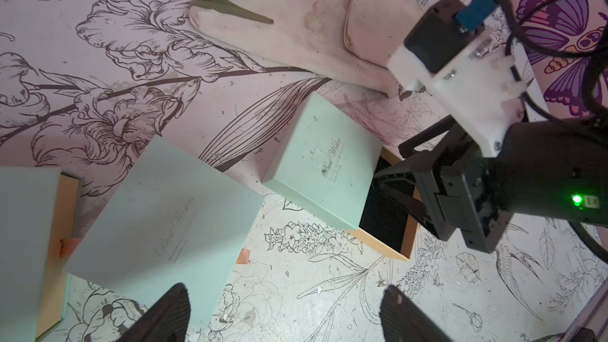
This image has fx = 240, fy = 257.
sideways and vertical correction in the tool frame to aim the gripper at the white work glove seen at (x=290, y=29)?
You'd move 0.4 centimetres right and 9.4 centimetres up.

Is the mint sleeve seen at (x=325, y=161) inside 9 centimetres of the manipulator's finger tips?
No.

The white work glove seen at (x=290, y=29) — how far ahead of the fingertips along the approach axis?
Close to 23.7 centimetres.

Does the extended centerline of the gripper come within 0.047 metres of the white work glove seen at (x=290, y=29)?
No.

